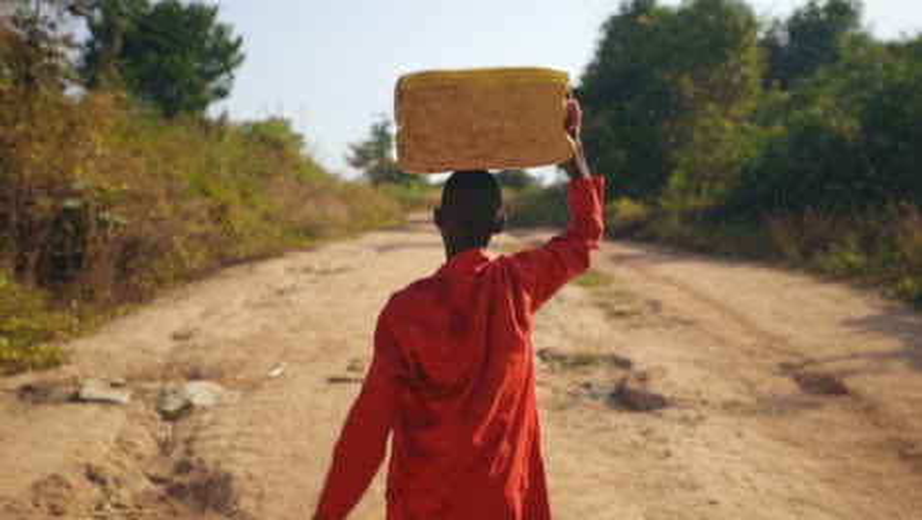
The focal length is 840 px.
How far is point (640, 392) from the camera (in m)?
5.131
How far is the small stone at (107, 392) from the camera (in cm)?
513.3
